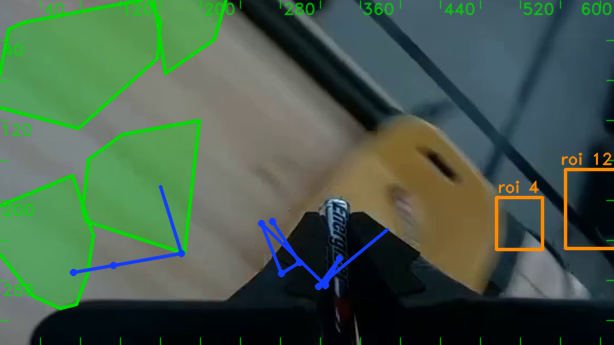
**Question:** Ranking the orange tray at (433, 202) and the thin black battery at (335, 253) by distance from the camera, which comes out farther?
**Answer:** The orange tray.

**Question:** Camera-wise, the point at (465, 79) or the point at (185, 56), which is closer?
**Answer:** The point at (185, 56).

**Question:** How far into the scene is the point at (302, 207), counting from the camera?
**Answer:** 0.246 metres.

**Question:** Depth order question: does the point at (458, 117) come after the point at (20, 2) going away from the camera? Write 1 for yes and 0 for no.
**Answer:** 1

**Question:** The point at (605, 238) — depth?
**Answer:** 1.737 metres.

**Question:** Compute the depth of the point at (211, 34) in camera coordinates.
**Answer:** 0.241 metres.

